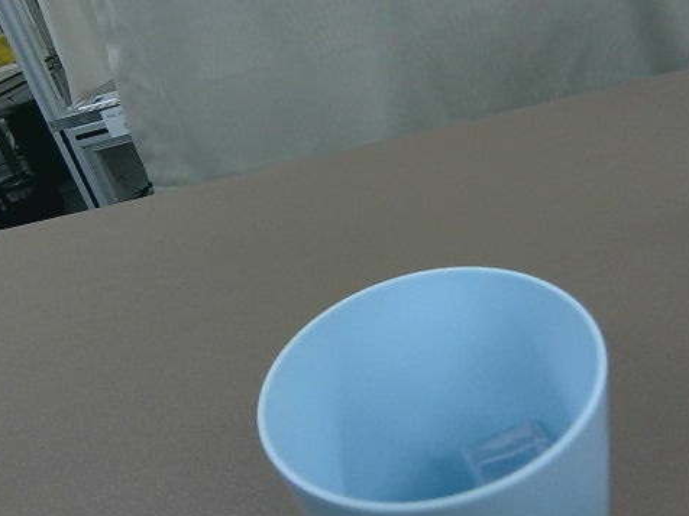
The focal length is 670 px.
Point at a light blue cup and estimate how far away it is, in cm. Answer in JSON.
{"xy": [437, 405], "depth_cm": 19.0}
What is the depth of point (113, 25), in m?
1.094
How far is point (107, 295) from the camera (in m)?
0.418
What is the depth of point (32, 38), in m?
1.139
